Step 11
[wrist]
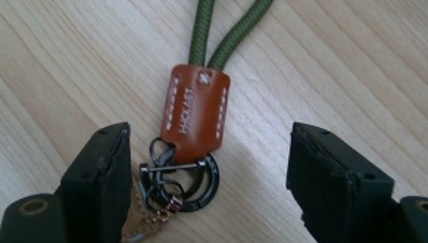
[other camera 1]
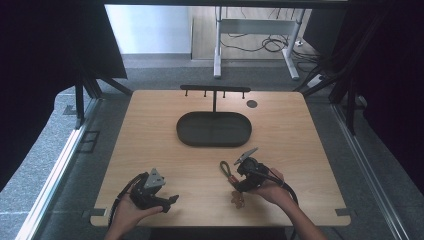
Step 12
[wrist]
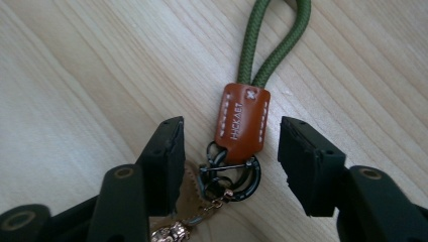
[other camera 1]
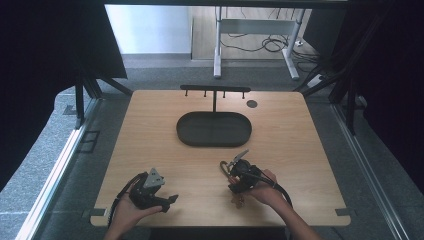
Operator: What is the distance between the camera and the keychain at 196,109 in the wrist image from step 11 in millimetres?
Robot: Close to 129 millimetres.
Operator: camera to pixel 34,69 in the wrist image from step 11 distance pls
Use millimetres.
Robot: Roughly 137 millimetres.
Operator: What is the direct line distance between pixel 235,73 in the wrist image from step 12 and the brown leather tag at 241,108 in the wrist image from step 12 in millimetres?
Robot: Approximately 25 millimetres.
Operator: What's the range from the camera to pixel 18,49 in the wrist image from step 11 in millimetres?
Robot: Roughly 137 millimetres from the viewpoint.
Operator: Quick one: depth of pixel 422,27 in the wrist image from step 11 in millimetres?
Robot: It's roughly 157 millimetres from the lens.
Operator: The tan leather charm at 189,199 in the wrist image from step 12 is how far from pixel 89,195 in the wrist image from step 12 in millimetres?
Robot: Around 55 millimetres.
